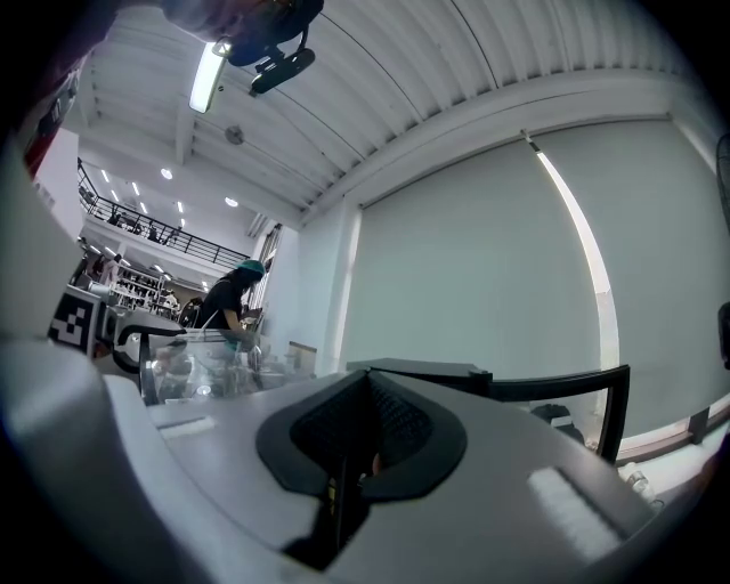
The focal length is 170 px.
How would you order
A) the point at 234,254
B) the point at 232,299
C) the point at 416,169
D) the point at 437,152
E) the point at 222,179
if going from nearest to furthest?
the point at 232,299
the point at 437,152
the point at 416,169
the point at 222,179
the point at 234,254

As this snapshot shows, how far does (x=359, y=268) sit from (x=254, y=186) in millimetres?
2015

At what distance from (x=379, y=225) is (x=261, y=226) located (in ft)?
21.215

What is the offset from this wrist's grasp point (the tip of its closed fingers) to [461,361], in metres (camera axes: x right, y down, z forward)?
(0.512, 0.342, 0.719)

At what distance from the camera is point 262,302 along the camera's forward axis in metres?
3.043

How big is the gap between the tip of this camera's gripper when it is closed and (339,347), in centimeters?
142.2

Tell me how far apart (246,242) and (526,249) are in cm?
814.0

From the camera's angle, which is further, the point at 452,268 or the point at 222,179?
the point at 222,179

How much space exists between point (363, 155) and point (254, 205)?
1634mm

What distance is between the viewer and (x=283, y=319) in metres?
2.075

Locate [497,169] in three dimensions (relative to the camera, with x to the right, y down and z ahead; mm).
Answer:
(942, -866, 921)

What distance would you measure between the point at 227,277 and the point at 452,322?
59.85 inches

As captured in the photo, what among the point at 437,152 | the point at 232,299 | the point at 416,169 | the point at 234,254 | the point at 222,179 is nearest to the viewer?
the point at 232,299

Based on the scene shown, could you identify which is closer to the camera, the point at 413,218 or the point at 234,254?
the point at 413,218

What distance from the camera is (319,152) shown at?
5.027 feet

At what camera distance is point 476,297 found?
0.869 metres

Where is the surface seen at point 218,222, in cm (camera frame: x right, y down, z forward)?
(-586.9, -256.4, 522.5)

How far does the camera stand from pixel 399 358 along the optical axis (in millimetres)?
1070

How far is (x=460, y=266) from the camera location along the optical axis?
98.0 cm

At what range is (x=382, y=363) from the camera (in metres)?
0.543

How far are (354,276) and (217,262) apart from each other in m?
6.798

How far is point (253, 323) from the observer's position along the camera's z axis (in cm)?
230.7

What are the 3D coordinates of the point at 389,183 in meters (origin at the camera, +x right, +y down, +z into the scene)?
(0.216, -1.070, 1.579)

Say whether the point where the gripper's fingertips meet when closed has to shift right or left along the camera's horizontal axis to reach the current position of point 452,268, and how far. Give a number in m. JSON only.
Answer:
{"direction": "right", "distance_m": 0.534}

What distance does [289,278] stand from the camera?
231.4 centimetres

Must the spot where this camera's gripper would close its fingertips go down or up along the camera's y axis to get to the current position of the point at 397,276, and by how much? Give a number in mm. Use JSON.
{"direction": "up", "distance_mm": 142}

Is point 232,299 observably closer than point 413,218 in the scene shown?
Yes
